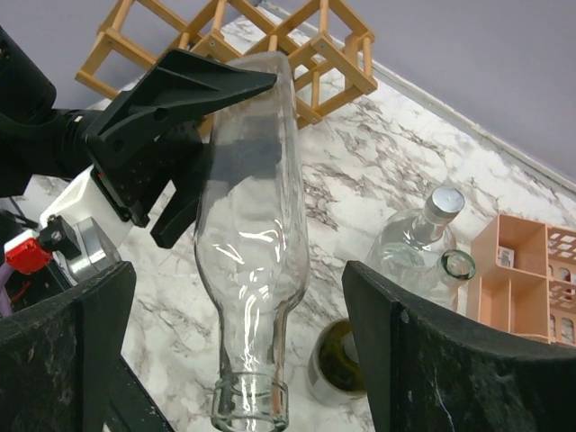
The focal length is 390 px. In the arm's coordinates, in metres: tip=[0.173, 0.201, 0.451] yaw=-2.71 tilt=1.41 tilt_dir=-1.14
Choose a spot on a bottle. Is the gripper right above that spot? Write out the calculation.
Bottle: at (250, 238)
Going straight down, the gripper lands at: (245, 291)
Gap right in the picture: about 0.002 m
Gap up in the picture: about 0.026 m
Picture right, in the arm's axes = (cos(yaw), sin(yaw)) = (cos(-2.71), sin(-2.71)) = (-0.908, -0.418)
Picture up, in the arm's axes = (-sin(yaw), cos(yaw)) = (0.418, -0.908)
Move = gap right * picture right + gap up * picture up = 0.002 * (-0.908, -0.418) + 0.026 * (0.418, -0.908) = (0.009, -0.024) m
Goal = tip + move = (0.173, 0.201) + (0.009, -0.024) = (0.182, 0.177) m
Distance to move = sqrt(0.009^2 + (-0.024)^2) = 0.026 m
Lined up (within 0.02 m)? 0.026 >= 0.02, so no
